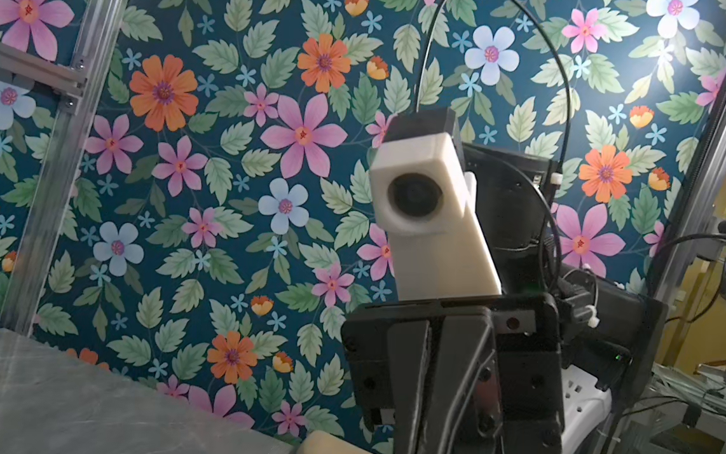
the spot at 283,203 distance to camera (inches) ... 29.8
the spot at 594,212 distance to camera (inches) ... 26.4
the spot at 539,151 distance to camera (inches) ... 26.8
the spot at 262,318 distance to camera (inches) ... 30.3
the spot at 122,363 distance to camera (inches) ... 31.7
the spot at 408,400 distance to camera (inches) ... 6.1
